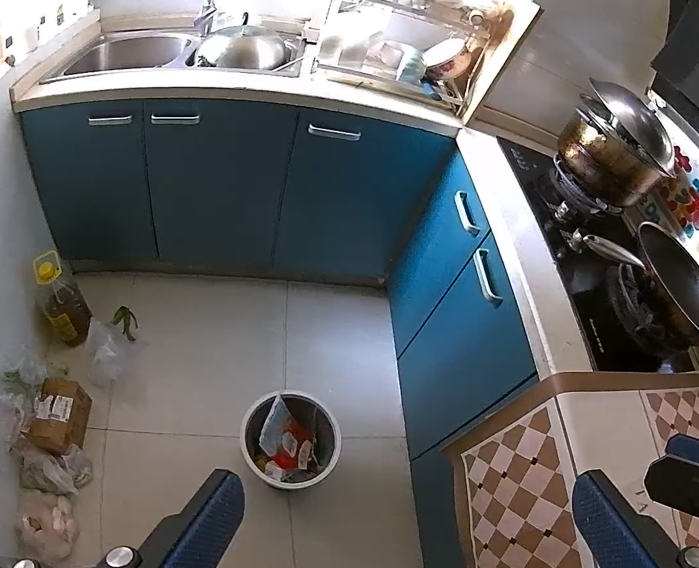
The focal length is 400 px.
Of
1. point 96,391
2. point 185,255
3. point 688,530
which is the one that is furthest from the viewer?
point 185,255

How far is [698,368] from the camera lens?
65.0cm

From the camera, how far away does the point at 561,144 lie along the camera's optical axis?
33.97 inches

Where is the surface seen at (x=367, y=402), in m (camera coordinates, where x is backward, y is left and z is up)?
(-1.270, -0.057, -0.393)

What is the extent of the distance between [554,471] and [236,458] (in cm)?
90.8

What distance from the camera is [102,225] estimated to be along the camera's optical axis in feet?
3.733

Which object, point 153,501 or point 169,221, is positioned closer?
point 153,501

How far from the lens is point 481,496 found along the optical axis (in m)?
0.621

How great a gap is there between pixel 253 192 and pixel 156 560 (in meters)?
1.131

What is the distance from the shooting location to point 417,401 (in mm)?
1063

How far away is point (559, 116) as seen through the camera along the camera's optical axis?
0.998 metres

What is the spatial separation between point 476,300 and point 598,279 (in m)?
0.274

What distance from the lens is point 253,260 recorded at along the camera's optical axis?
136.3 centimetres

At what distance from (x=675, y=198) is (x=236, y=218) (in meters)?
1.301

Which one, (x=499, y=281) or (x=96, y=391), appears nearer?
(x=499, y=281)

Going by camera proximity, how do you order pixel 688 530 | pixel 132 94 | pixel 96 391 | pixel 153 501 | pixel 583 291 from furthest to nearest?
pixel 96 391 → pixel 153 501 → pixel 132 94 → pixel 583 291 → pixel 688 530

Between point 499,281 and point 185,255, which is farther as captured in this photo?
point 185,255

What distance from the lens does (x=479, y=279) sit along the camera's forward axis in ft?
2.678

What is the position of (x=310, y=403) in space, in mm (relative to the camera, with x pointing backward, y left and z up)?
(-968, 103, -299)

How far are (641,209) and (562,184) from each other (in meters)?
0.336

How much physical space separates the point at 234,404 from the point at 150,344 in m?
0.378

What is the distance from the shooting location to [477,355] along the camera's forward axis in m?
0.777

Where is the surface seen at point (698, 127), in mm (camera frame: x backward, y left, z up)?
(-664, -856, 468)
